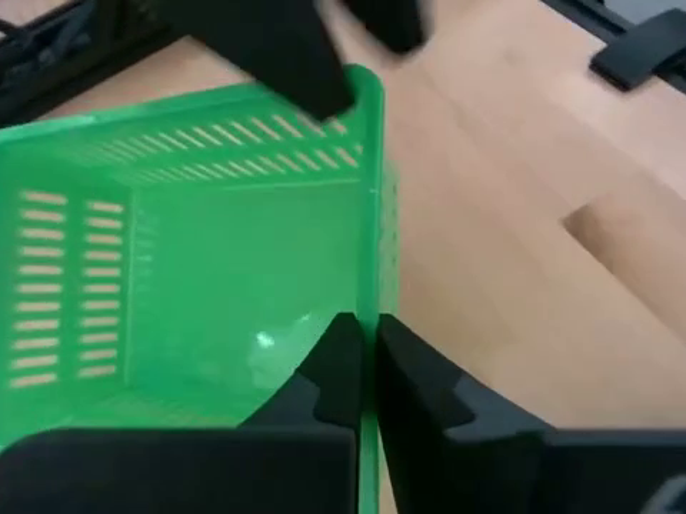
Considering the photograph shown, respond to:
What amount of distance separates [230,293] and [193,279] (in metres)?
0.02

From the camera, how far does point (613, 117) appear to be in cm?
21.7

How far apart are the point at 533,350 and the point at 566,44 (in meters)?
0.17

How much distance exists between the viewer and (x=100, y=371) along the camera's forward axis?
187mm

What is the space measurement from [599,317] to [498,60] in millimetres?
145

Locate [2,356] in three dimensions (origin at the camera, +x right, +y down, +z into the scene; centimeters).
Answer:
(-11.9, 3.5, 15.4)

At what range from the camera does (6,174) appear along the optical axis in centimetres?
15.9

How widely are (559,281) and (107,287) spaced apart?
18.5cm

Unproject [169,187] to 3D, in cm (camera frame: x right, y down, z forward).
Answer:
(-7.3, -2.9, 19.1)

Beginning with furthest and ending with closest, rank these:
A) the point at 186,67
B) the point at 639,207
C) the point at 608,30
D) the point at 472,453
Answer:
the point at 186,67 > the point at 608,30 > the point at 639,207 > the point at 472,453

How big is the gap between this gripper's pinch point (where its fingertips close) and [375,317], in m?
0.01

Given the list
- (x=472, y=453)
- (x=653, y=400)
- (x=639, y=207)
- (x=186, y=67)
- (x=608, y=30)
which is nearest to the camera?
(x=472, y=453)

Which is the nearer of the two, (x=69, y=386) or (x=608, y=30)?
(x=69, y=386)

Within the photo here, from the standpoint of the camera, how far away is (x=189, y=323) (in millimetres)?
190

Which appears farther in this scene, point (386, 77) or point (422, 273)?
point (386, 77)

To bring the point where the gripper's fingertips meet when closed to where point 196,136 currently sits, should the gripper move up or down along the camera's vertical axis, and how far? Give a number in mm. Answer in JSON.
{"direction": "up", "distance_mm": 59}

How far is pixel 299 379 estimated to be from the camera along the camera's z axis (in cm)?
7.3

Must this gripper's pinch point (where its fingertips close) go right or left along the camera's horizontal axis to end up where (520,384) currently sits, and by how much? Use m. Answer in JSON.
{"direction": "right", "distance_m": 0.059}

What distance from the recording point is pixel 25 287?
163mm

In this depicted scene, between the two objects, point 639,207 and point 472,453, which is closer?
point 472,453

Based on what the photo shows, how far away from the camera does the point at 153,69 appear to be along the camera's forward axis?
0.30m

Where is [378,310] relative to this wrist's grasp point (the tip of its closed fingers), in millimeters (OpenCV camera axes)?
(2, -9, -9)

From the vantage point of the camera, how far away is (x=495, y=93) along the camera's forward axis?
23.6 centimetres

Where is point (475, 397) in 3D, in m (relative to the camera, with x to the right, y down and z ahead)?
(0.019, 0.020, 0.067)

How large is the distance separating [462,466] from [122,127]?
139 mm

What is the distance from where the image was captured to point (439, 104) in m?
0.24

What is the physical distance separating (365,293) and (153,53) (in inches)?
11.09
